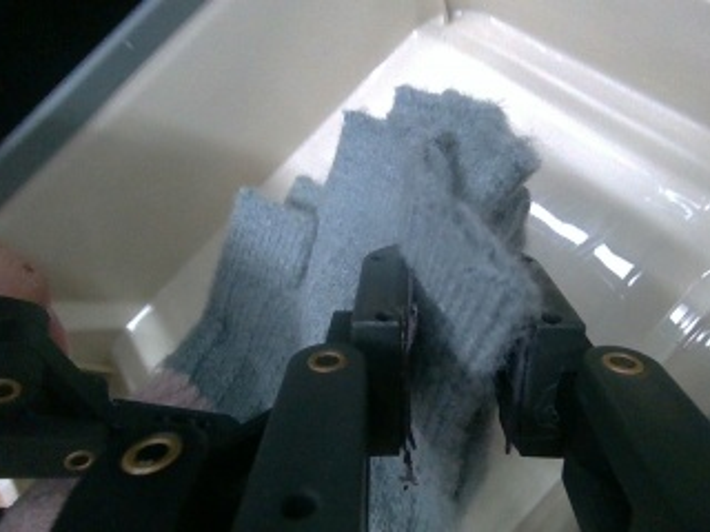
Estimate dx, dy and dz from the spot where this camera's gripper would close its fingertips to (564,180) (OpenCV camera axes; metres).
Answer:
(0.062, -0.040, 0.069)

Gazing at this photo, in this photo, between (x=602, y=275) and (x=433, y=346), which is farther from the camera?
(x=602, y=275)

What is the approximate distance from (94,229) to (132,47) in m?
0.071

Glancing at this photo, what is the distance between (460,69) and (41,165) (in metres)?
0.168

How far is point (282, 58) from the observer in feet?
0.655

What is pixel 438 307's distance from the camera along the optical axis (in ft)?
0.295

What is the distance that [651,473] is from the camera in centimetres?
4.8

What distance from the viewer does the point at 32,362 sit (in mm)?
71

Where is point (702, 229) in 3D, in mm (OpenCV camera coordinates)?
(120, -13, 156)

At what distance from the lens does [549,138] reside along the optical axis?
7.40 inches

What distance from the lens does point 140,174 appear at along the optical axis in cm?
19.4

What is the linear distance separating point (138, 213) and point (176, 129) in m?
0.039

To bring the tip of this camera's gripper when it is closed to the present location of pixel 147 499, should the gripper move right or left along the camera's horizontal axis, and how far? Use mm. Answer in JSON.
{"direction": "left", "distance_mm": 41}

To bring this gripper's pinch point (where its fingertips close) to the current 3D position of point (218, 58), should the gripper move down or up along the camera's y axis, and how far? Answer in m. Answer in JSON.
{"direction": "up", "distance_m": 0.084}

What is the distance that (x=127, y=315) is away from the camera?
0.230 metres

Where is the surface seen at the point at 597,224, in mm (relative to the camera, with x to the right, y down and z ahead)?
(90, -15, 170)

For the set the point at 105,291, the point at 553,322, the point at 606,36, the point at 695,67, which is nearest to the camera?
the point at 553,322

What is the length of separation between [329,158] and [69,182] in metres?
0.102

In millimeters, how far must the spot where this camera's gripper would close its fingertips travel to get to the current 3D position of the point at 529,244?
83

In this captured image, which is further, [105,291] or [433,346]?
[105,291]

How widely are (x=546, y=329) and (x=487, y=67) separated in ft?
0.561

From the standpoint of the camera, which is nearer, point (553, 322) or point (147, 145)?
point (553, 322)

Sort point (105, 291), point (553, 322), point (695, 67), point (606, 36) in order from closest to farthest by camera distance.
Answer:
point (553, 322) < point (695, 67) < point (606, 36) < point (105, 291)

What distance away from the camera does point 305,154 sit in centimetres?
23.0

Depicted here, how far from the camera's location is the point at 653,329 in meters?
0.152

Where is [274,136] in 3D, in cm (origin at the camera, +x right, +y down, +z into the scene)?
(-3.6, -5.8, 22.1)

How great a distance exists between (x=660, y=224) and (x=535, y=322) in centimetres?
12.1
